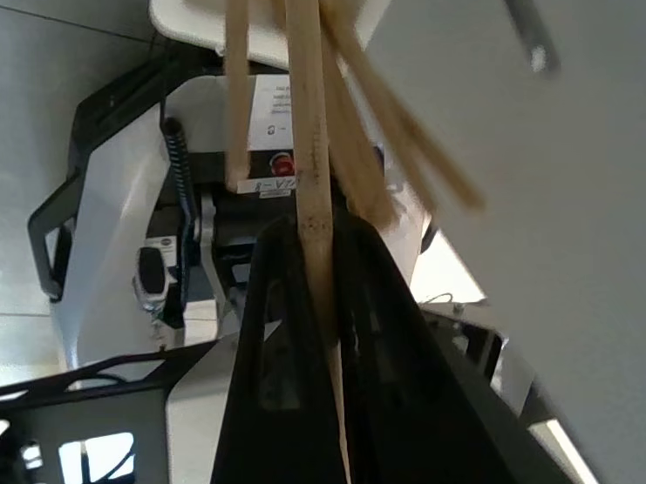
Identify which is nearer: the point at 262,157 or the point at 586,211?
the point at 586,211

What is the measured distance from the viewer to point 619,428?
15.6 cm

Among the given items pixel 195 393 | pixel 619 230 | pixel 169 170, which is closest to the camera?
pixel 619 230

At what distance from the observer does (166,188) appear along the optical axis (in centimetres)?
64.1

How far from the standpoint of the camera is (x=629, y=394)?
154 millimetres

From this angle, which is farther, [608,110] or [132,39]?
[132,39]

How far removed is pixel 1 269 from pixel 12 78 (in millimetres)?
383

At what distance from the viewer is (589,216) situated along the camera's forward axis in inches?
6.50

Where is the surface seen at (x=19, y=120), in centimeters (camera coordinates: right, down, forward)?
(-44.0, -17.7, 78.6)

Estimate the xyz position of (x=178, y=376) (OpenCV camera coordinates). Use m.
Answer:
(-0.115, 0.107, 0.436)

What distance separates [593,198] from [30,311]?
111.4cm

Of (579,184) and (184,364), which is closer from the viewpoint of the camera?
(579,184)

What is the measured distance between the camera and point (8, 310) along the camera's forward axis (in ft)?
3.406

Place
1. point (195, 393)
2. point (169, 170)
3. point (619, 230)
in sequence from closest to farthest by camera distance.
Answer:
point (619, 230) → point (195, 393) → point (169, 170)

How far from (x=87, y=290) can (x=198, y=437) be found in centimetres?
34.1

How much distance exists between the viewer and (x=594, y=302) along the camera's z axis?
16.4 centimetres

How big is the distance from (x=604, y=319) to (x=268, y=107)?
47.9 cm

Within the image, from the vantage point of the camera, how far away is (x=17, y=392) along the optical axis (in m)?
0.404

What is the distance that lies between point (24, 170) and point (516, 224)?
0.847 m

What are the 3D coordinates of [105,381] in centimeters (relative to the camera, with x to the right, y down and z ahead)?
(-16.9, 10.9, 42.3)

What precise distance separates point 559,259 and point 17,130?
82.5 cm

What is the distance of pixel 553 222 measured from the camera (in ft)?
0.573

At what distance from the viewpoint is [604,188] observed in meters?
0.161
